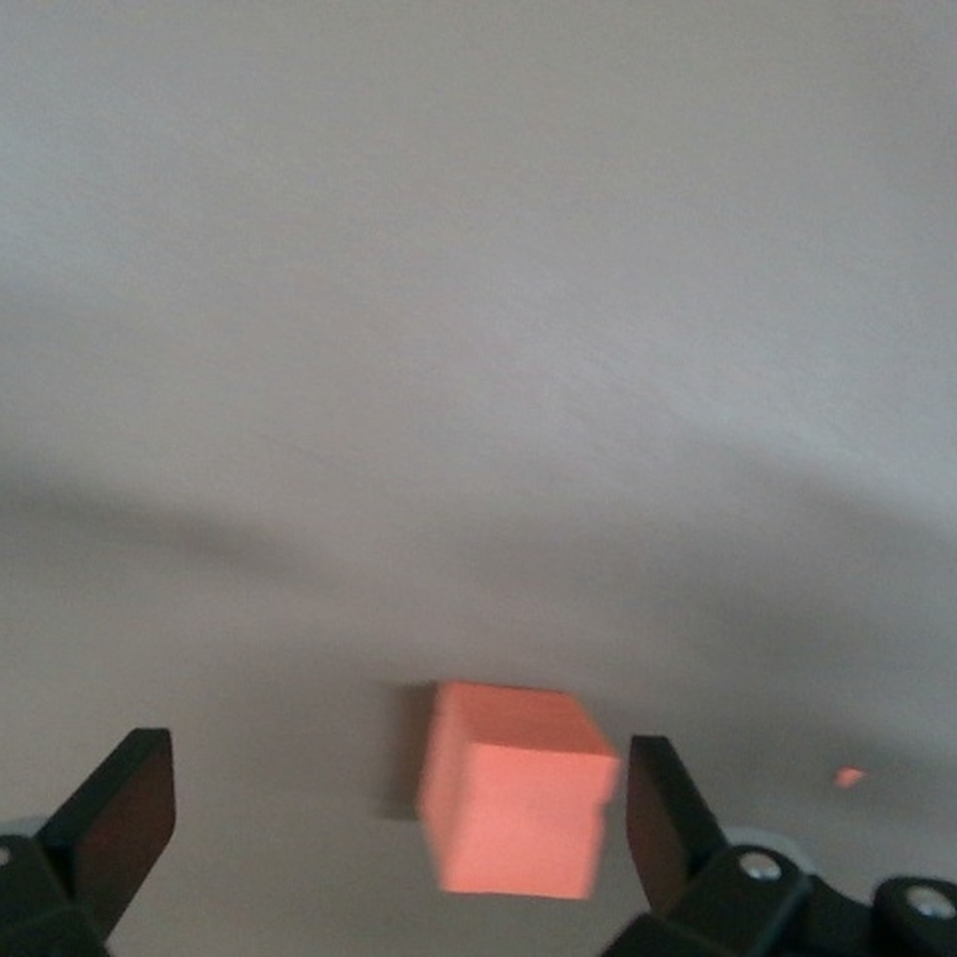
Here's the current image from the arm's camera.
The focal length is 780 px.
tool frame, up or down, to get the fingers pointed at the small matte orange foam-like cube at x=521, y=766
Down.
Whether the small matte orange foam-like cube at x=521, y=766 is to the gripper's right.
Yes.
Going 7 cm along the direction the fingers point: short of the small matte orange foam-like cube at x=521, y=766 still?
Yes.
